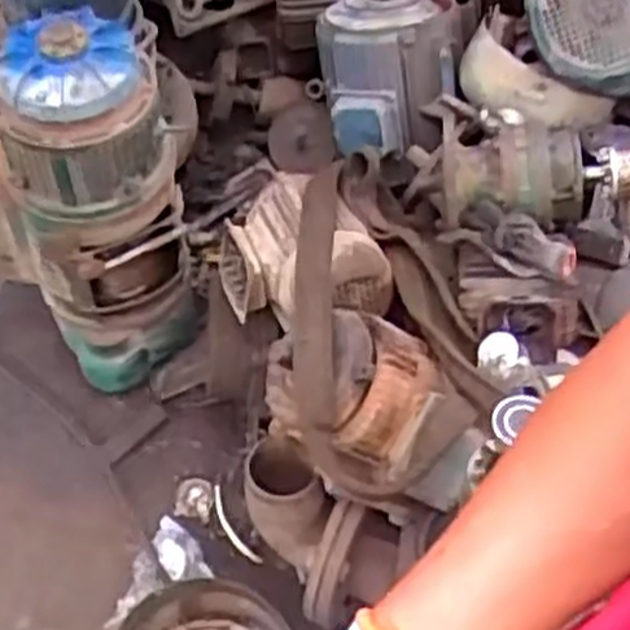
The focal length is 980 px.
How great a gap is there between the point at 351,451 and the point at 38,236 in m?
0.493

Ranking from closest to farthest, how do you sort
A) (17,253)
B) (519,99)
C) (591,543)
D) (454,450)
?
(591,543)
(454,450)
(519,99)
(17,253)

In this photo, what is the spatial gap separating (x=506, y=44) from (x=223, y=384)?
2.142ft

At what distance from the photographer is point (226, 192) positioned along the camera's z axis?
5.639ft

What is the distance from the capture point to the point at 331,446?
1119mm

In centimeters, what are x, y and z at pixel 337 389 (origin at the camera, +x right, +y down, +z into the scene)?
(2.6, 8.5, 113.6)

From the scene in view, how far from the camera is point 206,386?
1543mm

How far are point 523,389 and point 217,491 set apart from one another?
49.4 centimetres

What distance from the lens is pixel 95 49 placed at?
3.722 ft

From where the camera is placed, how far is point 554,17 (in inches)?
48.65

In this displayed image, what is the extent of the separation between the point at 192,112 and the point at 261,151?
0.141m

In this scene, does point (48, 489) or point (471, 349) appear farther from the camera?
point (48, 489)

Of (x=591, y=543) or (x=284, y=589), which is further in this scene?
(x=284, y=589)

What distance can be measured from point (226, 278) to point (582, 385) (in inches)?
34.96

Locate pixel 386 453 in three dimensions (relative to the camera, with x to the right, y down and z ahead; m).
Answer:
(0.086, 0.164, 1.180)

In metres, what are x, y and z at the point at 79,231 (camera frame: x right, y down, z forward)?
(-0.301, -0.108, 1.267)

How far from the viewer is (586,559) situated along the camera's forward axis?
1.555 ft

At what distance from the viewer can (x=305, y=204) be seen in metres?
1.273

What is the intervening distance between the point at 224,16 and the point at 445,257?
0.659m

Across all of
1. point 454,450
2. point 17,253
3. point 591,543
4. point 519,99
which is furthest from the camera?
point 17,253

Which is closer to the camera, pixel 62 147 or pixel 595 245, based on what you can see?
pixel 62 147

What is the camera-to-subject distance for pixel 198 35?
5.456 ft

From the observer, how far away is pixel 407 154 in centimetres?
139.7
